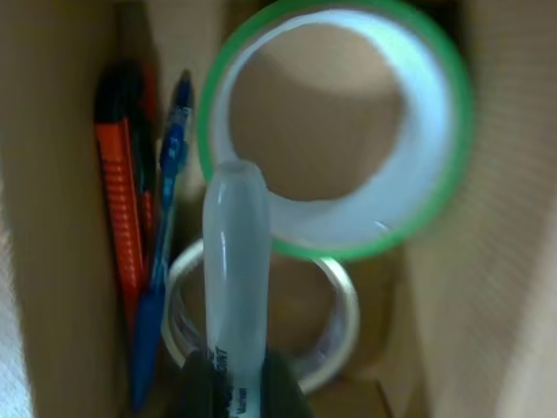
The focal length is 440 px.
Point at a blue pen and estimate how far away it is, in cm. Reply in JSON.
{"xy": [175, 148], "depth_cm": 19.8}
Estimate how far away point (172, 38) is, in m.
0.188
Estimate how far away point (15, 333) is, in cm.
24.1
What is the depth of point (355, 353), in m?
0.231
